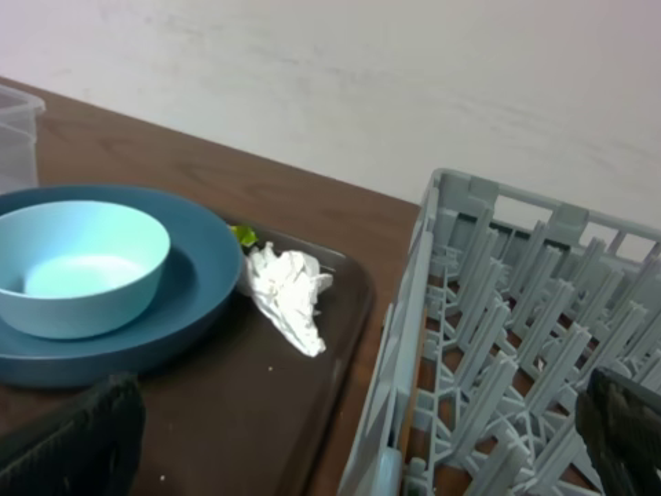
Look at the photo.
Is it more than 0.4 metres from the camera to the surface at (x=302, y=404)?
nope

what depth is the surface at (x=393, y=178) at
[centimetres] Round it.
61 centimetres

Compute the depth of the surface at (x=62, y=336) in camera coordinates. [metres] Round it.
0.29 metres

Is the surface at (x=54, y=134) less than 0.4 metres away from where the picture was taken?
nope

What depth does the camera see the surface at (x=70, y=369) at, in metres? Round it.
0.24 metres

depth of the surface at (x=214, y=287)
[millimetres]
346 millimetres

